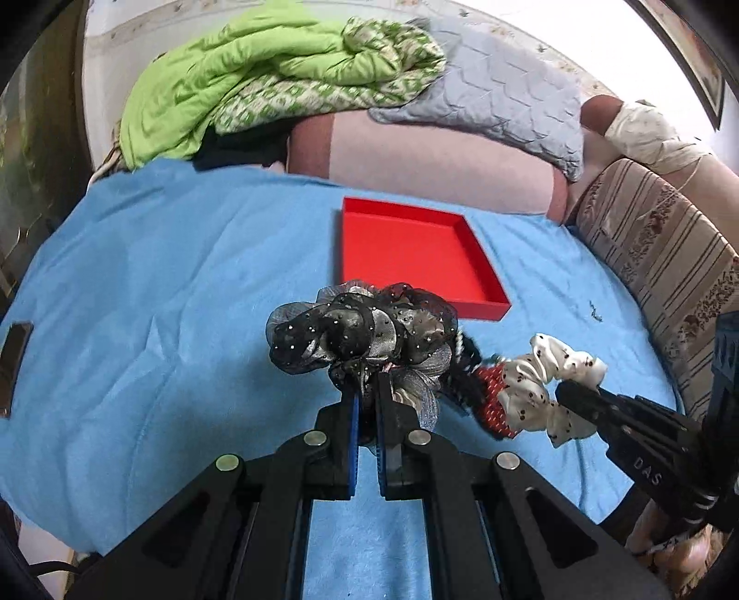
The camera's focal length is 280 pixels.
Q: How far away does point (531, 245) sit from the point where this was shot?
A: Around 56 centimeters.
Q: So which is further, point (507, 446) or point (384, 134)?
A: Point (384, 134).
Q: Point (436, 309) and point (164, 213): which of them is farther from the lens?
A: Point (164, 213).
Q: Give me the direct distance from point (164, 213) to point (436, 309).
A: Around 51 centimeters.
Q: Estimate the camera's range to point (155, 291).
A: Around 30 centimeters.
